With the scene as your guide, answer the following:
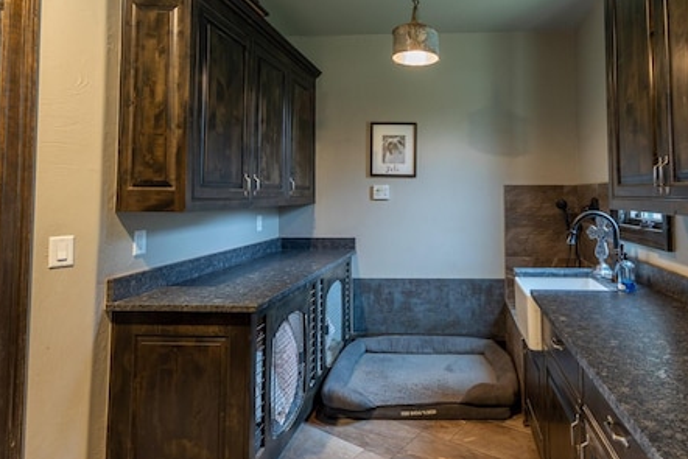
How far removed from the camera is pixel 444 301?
3.74m

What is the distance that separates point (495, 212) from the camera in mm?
3751

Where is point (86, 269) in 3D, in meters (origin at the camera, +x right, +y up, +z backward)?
(-1.02, -0.17, -1.76)

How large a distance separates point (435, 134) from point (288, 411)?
2549 mm

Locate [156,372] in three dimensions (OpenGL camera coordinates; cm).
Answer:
(-78, -60, -181)

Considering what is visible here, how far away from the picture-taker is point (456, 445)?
2416mm

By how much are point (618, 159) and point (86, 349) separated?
2.34 m

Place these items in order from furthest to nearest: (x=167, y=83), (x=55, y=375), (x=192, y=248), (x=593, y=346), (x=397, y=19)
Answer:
(x=397, y=19), (x=192, y=248), (x=167, y=83), (x=55, y=375), (x=593, y=346)

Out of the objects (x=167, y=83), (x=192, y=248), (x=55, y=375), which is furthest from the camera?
(x=192, y=248)

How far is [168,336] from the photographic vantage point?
1.82 m

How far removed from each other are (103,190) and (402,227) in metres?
2.47

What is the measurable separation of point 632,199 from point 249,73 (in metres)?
2.01

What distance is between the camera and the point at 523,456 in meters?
2.29

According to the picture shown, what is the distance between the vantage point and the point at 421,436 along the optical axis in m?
2.53

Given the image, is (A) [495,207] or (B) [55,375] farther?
(A) [495,207]

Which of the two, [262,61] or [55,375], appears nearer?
[55,375]

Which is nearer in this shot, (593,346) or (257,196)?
(593,346)

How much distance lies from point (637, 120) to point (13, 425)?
254cm

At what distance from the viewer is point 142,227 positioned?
2.08m

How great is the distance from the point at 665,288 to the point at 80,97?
2667 mm

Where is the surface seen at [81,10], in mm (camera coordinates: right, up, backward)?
(-1018, 841, -1810)

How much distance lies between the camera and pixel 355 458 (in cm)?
228

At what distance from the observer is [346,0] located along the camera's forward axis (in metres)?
3.27
